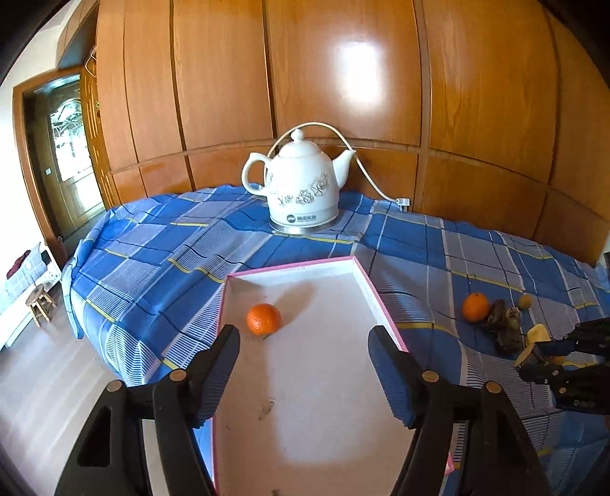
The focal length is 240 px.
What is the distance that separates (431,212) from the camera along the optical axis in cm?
52.7

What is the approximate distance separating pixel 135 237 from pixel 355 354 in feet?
2.078

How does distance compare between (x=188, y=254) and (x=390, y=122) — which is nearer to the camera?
(x=188, y=254)

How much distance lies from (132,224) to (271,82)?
1.975ft

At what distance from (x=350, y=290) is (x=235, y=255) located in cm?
21.7

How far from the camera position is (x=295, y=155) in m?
0.402

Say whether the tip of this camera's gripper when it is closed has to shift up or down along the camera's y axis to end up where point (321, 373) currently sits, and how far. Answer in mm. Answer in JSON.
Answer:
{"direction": "down", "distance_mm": 76}

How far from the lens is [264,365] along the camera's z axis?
0.234 metres

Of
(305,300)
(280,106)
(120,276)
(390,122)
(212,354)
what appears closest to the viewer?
(212,354)

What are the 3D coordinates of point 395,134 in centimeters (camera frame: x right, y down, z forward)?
(21.6, -30.6, 45.4)

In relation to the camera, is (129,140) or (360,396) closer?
(360,396)

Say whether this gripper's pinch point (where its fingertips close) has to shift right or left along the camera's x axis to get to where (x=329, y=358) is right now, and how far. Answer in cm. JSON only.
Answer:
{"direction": "right", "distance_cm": 2.9}

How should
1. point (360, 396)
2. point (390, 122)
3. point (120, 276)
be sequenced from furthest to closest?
point (390, 122)
point (120, 276)
point (360, 396)

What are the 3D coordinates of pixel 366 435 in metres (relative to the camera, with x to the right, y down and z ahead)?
(0.057, 0.153, 0.165)

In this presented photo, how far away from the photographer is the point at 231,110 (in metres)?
0.557

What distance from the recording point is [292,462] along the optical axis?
0.149 meters

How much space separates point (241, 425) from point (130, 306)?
0.265m

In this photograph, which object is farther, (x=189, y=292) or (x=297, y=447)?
(x=189, y=292)

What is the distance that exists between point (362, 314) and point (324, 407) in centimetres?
12.6

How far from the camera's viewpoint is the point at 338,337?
257 millimetres

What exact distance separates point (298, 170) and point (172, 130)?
63.0 cm

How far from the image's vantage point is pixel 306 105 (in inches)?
19.23

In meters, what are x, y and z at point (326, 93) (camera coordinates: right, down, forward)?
(0.058, -0.415, 0.451)

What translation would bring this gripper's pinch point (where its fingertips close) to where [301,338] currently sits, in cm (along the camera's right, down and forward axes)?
(-0.1, 4.9, 13.1)

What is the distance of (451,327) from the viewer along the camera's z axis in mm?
251

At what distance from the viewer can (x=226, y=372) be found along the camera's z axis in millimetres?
90

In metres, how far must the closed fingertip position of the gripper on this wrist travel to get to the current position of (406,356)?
0.063
